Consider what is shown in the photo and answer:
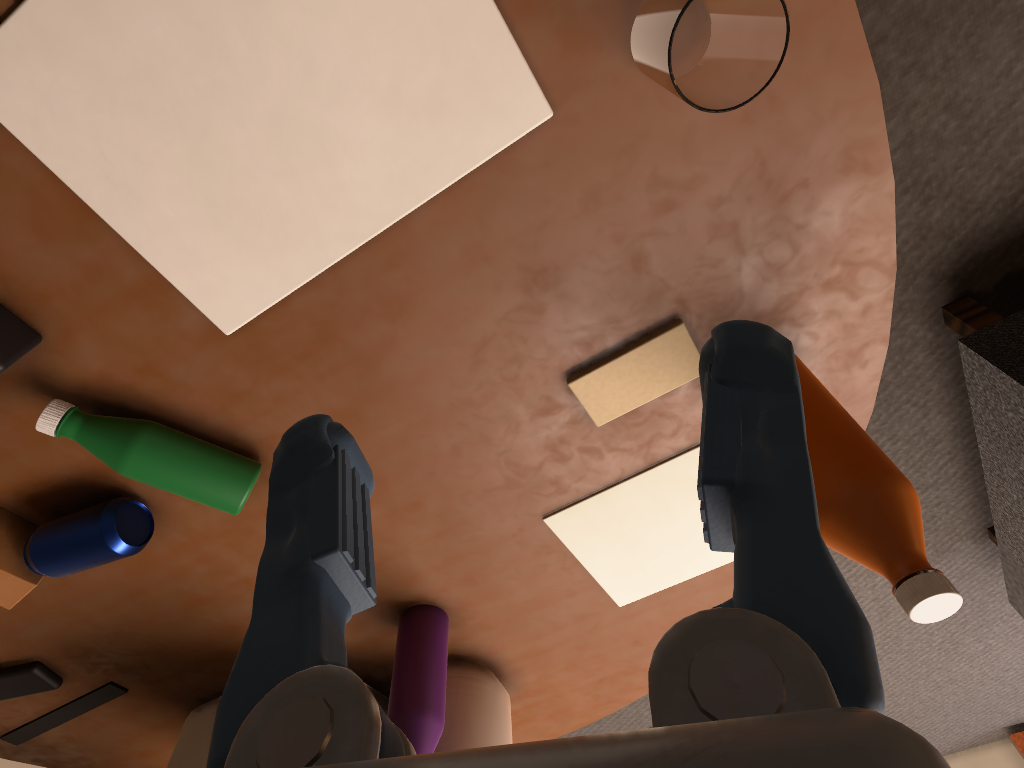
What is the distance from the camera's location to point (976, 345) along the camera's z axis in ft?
4.16

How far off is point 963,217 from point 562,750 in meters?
1.70

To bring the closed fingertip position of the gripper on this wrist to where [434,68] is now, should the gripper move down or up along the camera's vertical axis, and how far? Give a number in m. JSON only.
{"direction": "up", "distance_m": 0.241}

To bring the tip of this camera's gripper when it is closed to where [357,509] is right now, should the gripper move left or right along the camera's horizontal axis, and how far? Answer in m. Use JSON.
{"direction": "left", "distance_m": 0.032}

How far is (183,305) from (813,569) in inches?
22.84

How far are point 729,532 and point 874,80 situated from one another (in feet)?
1.70

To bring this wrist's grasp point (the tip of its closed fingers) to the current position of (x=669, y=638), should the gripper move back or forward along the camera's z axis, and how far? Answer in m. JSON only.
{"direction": "back", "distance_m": 0.059}

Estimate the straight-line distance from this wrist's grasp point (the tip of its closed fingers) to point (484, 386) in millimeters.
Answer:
474

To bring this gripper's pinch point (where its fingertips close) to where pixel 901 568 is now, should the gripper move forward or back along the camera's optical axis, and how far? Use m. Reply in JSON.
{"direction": "forward", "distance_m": 0.268}

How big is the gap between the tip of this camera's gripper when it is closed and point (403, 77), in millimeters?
396

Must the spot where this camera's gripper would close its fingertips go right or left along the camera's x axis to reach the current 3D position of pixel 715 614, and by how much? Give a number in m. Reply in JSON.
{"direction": "right", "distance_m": 0.021}

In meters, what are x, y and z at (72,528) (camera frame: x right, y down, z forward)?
(-0.472, 0.155, 0.614)

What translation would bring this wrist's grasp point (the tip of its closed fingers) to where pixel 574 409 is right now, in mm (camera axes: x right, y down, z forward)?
(65, 22, 496)

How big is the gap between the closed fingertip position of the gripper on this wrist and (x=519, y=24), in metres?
0.40

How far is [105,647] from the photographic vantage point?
81.2 centimetres

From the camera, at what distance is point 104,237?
0.49m

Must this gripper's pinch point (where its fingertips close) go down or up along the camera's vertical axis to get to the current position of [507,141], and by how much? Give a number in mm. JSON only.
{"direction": "up", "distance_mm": 200}

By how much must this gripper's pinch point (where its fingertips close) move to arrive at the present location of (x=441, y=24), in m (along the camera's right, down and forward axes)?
(-0.053, -0.265, 0.289)

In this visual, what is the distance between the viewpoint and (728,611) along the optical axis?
0.212 feet

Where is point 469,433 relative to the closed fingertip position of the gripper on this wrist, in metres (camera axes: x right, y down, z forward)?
(-0.049, 0.049, 0.507)
